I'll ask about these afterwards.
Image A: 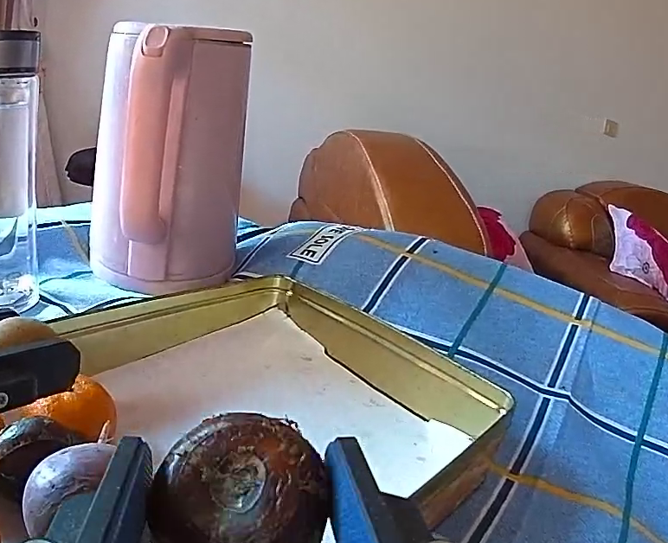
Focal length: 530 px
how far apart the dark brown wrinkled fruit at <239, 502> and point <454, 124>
approximately 2.63 m
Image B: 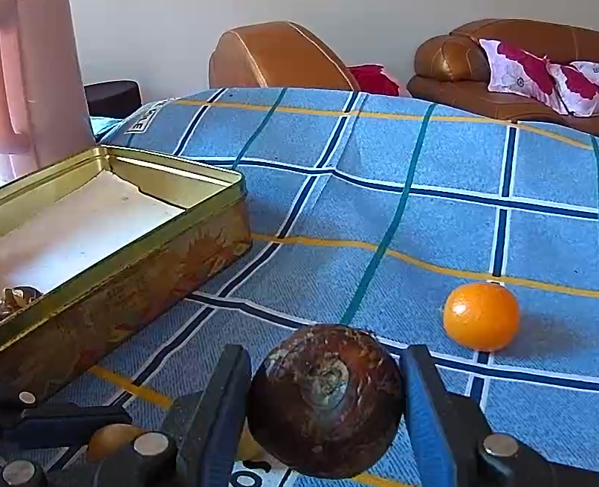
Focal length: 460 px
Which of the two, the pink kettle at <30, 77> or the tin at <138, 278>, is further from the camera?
the pink kettle
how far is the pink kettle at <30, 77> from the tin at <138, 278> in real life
approximately 0.32 m
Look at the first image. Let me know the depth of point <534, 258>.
approximately 2.37 m
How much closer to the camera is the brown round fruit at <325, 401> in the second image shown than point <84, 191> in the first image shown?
2.18 m
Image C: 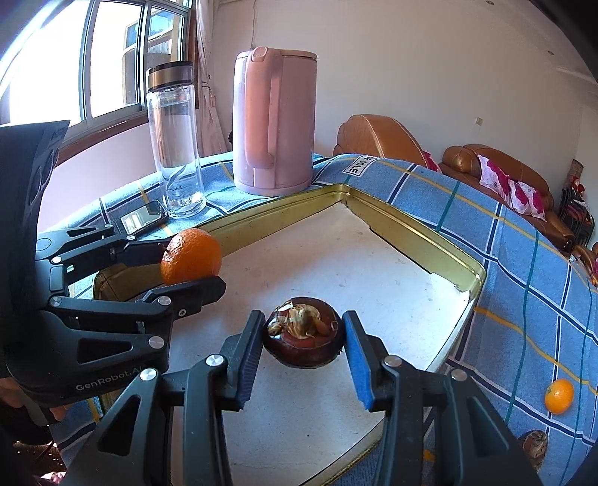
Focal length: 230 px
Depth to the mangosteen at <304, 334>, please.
approximately 0.10 m
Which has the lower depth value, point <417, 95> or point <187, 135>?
point <187, 135>
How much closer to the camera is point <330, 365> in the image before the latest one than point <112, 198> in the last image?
0.17 m
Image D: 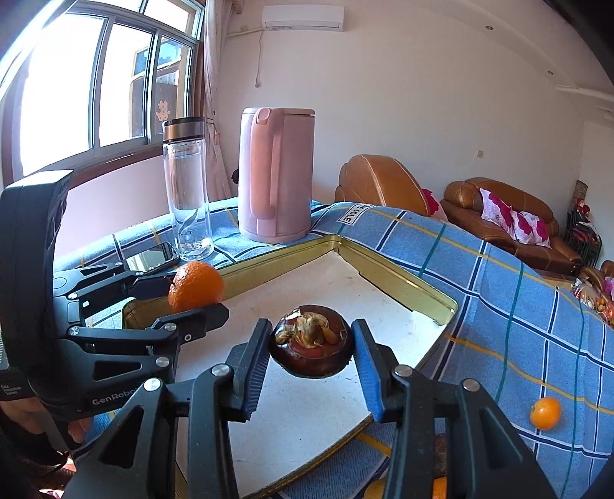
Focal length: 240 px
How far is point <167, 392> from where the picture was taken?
approximately 0.06 m
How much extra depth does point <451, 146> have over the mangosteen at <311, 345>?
approximately 1.90 m
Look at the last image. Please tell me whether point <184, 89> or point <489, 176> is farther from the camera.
point <489, 176>
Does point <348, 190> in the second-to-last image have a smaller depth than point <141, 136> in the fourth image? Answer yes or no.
yes
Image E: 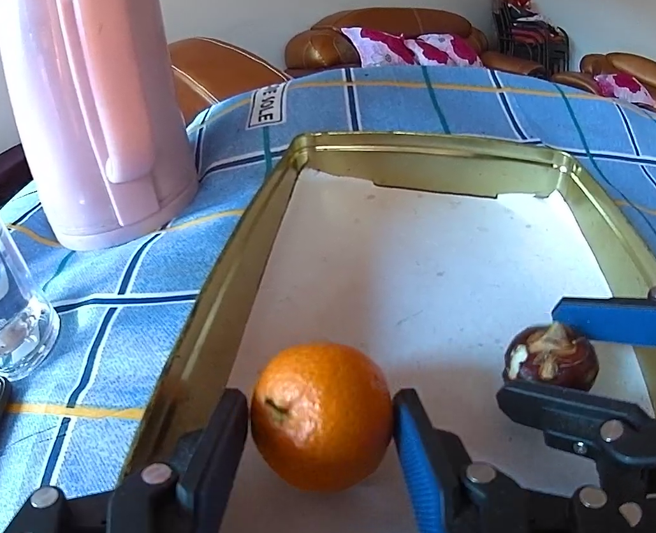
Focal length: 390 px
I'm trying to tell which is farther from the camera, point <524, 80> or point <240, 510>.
point <524, 80>
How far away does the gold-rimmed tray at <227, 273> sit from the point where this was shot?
approximately 0.16 m
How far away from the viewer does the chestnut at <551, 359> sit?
approximately 0.12 m
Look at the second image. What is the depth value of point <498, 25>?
approximately 2.38 m
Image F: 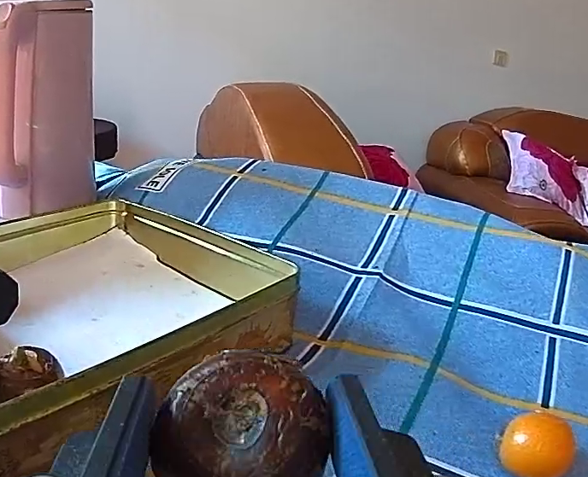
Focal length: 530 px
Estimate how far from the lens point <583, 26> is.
approximately 2.73 m
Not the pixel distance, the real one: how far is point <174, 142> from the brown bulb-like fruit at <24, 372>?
approximately 2.44 m
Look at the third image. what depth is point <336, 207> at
approximately 0.28 m
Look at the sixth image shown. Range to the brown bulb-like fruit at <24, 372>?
approximately 0.23 m
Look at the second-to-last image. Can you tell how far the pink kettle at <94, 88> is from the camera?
approximately 0.16 m
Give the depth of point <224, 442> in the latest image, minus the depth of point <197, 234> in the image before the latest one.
-0.14 m
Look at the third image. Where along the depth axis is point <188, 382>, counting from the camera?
approximately 0.06 m
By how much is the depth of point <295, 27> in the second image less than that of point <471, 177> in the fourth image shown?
0.68 m
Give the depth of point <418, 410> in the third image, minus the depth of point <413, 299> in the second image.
-0.21 m
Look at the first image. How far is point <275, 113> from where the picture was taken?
approximately 2.44 m
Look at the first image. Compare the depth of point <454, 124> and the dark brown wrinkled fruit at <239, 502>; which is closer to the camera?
the dark brown wrinkled fruit at <239, 502>
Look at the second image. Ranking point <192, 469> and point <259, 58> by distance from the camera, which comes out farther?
point <259, 58>
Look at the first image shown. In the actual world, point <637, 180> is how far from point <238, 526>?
approximately 3.21 m
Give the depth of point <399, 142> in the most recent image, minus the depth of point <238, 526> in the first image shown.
2.69 m
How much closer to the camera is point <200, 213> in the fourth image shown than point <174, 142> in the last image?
2.24 m
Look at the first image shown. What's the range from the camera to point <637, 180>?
approximately 2.69 m
